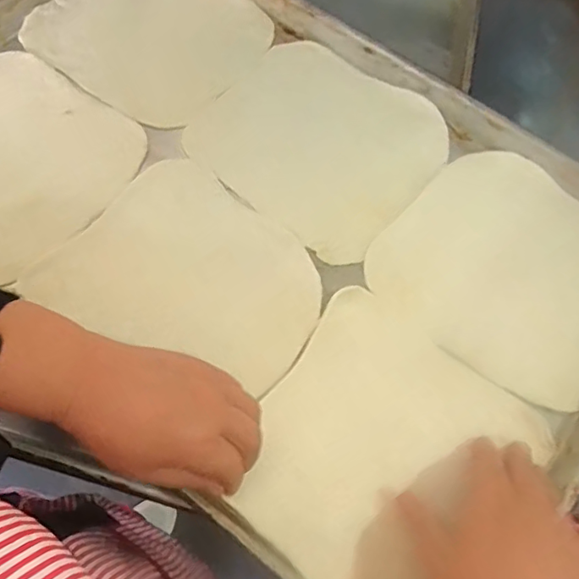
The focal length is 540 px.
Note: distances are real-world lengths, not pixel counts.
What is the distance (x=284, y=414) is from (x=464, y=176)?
0.881ft

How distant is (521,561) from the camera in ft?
0.95

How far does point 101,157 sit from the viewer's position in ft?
1.48

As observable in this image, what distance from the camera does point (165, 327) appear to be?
1.297 feet

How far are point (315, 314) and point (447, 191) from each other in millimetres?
168

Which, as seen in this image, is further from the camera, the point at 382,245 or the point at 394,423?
the point at 382,245

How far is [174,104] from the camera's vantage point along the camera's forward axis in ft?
1.57

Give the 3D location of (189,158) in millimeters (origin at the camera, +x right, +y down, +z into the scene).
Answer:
(-88, -111, 461)

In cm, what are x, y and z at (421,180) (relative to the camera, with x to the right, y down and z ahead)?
(10.9, -9.1, 49.0)

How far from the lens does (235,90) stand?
19.59 inches

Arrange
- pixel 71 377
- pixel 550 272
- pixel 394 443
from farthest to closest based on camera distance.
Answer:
1. pixel 550 272
2. pixel 394 443
3. pixel 71 377

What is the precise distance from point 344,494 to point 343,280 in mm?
162

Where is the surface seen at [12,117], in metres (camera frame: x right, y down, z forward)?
(-0.243, -0.151, 0.451)

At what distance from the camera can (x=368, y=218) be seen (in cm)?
46.6

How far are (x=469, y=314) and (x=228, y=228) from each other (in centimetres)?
20.2

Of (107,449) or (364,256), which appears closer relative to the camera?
(107,449)

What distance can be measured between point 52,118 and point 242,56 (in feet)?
0.61

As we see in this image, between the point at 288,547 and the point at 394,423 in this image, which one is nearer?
the point at 288,547

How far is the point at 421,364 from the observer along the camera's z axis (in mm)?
419

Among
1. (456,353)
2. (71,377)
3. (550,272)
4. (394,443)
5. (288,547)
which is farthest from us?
(550,272)

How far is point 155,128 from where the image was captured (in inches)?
18.66

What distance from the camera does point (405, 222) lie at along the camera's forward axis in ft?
1.54

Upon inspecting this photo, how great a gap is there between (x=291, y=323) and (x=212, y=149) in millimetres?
172
